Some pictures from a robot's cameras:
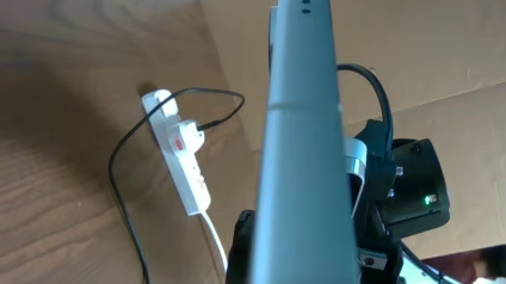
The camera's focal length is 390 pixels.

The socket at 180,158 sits 62.8 cm from the camera.
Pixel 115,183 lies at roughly 50.5 cm from the camera.
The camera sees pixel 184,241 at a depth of 61.3 cm.
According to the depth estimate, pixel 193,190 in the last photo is 63.8 cm from the camera.
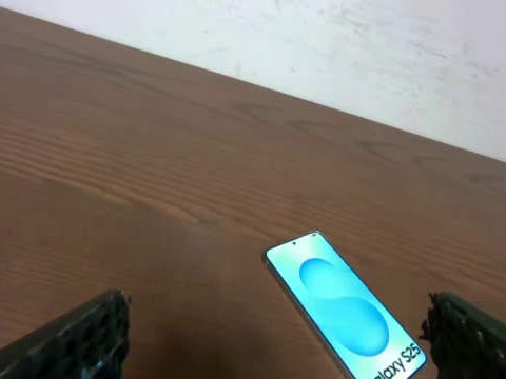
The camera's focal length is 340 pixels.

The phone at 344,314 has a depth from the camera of 27.2 cm.
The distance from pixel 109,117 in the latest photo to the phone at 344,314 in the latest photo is 33.6 cm.
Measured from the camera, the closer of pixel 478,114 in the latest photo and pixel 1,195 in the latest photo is pixel 1,195 in the latest photo.
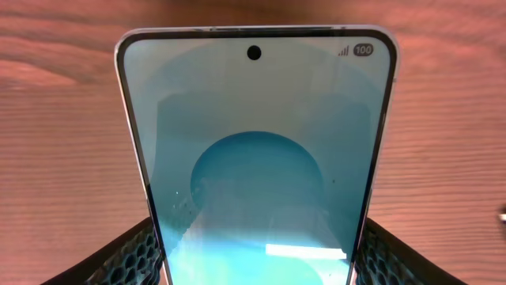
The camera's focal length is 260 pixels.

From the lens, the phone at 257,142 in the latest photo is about 7.6 cm away.
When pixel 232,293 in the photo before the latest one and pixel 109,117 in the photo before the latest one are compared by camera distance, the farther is pixel 109,117 in the photo before the latest one.
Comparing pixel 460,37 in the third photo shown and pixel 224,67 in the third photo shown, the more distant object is pixel 460,37 in the third photo shown.
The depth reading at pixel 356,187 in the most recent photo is 8.0 cm.
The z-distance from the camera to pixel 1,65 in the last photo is 13.7 cm.
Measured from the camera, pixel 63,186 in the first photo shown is 42.8 cm away.
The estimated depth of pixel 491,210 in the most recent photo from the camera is 17.9 cm.
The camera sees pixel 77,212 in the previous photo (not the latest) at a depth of 29.7 cm.
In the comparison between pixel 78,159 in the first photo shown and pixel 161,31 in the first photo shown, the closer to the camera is pixel 78,159 in the first photo shown.
